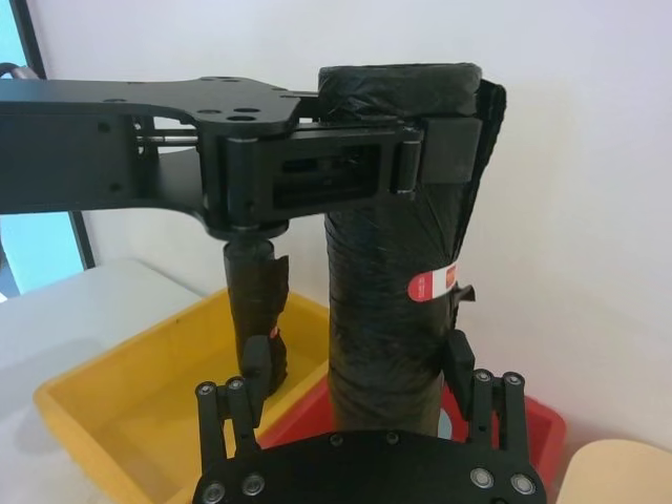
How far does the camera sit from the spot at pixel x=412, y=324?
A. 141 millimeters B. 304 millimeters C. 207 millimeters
A. 141 millimeters
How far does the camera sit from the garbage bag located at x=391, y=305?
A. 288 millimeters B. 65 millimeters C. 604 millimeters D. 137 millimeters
D. 137 millimeters
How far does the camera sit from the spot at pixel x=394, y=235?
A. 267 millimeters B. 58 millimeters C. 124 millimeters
C. 124 millimeters
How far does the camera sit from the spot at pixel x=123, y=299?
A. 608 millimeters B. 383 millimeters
A. 608 millimeters
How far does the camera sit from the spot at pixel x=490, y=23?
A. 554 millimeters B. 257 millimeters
B. 257 millimeters
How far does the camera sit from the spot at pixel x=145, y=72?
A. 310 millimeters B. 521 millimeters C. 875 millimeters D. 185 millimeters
B. 521 millimeters
